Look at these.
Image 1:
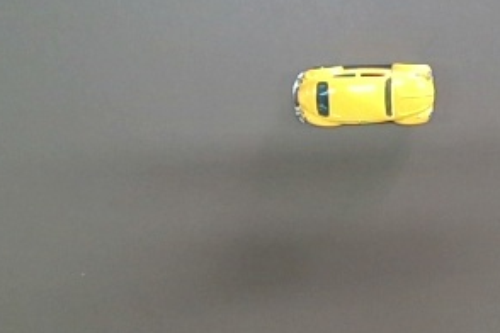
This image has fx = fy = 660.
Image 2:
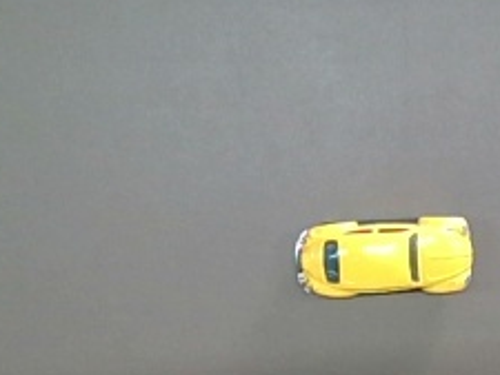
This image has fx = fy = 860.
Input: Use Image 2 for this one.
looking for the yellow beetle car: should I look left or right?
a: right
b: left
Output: a
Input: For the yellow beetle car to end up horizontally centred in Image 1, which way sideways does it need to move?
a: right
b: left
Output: b
